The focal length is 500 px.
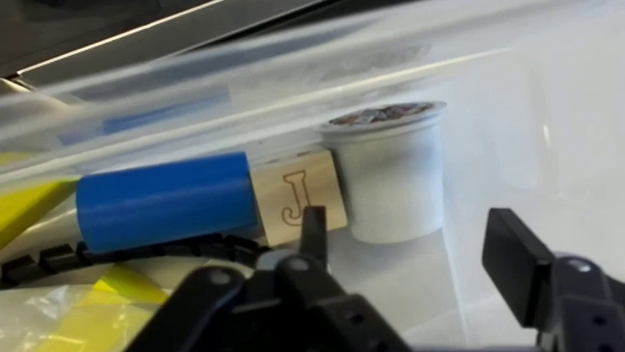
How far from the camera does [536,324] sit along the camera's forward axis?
0.134 m

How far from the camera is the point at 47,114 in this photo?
0.225 m

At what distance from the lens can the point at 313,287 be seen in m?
0.110

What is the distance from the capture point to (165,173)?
0.627ft

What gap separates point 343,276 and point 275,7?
0.164 m

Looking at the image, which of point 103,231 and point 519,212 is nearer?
point 103,231

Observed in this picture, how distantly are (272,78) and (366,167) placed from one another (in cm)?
5.7

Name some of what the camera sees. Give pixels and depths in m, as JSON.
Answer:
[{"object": "wooden block", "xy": [277, 178], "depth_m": 0.188}, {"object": "white container", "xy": [392, 178], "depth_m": 0.200}, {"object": "blue cylinder", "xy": [169, 201], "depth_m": 0.186}]

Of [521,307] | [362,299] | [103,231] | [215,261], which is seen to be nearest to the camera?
[362,299]

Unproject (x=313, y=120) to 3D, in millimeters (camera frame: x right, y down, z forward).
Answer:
(1, -23, 210)

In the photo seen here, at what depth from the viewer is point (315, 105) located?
0.215 metres

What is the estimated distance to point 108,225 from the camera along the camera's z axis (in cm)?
18.4

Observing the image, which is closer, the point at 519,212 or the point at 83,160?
the point at 83,160

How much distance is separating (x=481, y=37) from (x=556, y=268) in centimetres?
13.7

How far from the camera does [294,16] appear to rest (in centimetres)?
29.8

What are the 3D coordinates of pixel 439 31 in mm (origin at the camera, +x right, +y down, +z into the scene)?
(57, -65, 224)

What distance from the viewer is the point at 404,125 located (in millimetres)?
195

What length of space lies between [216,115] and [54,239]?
83mm
